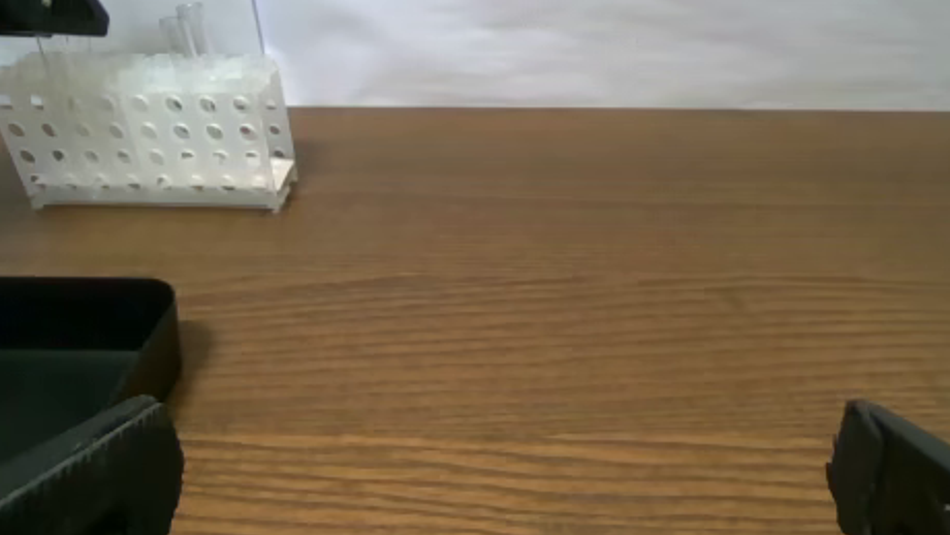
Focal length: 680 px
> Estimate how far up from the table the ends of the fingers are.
169 mm
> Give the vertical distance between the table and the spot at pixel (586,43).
59 mm
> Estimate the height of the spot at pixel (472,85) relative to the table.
21 mm
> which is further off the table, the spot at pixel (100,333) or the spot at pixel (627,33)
the spot at pixel (627,33)
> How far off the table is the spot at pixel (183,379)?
0 mm
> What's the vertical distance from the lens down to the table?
249 mm
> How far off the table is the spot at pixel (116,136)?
53 mm
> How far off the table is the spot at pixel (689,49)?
56 mm
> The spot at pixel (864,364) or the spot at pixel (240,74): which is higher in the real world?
the spot at pixel (240,74)
